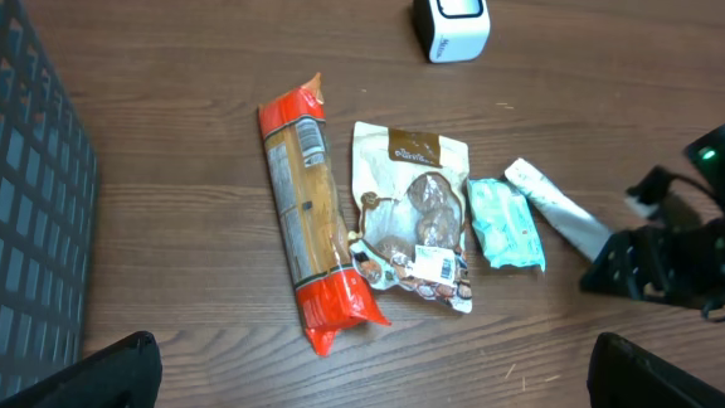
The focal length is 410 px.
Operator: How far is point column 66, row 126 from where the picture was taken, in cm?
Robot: Roughly 33.8 centimetres.
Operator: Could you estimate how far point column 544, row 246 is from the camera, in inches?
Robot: Roughly 20.2 inches.
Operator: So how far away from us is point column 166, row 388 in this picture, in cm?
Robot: Roughly 37.7 centimetres.
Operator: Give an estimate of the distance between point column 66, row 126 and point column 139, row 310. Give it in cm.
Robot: Roughly 18.1 centimetres.
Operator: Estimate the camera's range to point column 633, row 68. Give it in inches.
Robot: Roughly 27.2 inches.
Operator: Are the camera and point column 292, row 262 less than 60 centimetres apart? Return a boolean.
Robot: True
